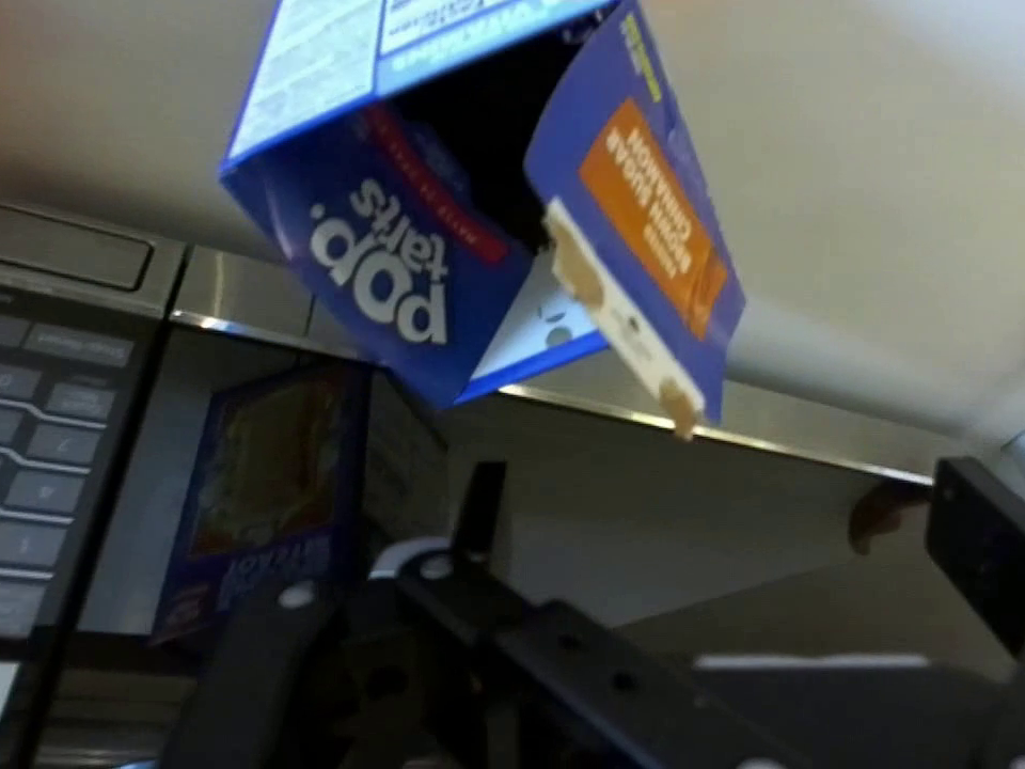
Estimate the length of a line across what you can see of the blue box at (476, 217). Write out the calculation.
Actual span ≈ 11.0 cm
Endpoints: (252, 217), (715, 217)
Apparent span = 715 - 252 = 463 px
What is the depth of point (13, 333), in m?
0.255
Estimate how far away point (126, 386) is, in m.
0.260
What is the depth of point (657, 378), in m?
0.168
